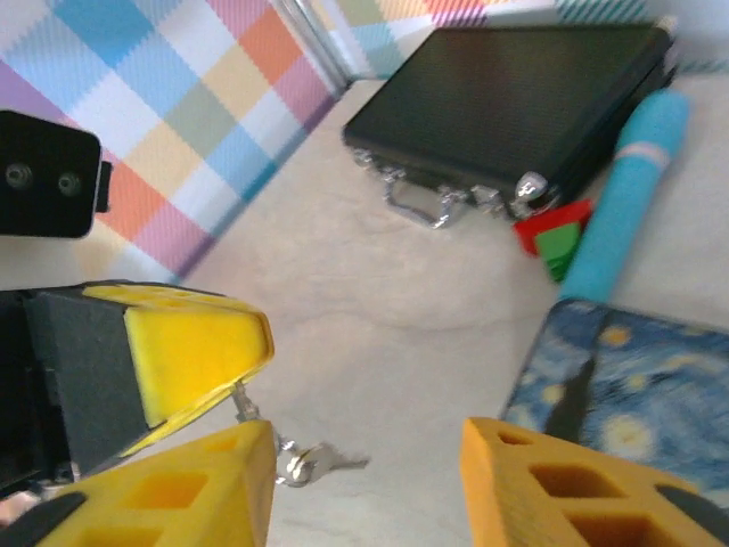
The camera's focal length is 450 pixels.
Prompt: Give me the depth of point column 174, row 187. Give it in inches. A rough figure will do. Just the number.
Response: 28

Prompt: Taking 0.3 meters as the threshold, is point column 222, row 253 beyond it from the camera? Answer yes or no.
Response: yes

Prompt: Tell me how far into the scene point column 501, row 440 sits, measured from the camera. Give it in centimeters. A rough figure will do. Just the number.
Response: 8

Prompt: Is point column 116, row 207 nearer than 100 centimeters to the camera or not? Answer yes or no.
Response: yes

